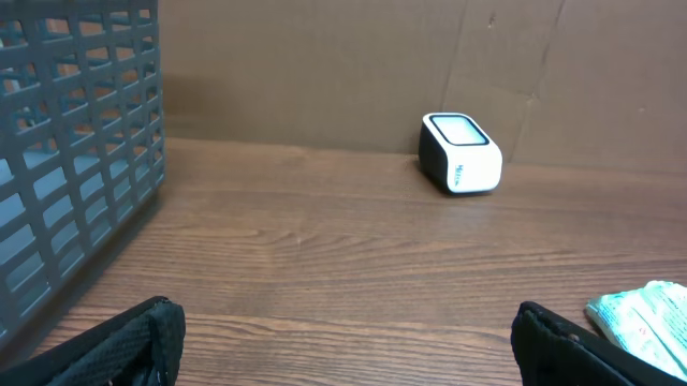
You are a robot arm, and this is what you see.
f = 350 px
Input: How should the jaws travel relative to themselves to get to the green packet? Roughly is fine.
Output: right 0.25 meters, down 0.15 meters, forward 0.14 meters
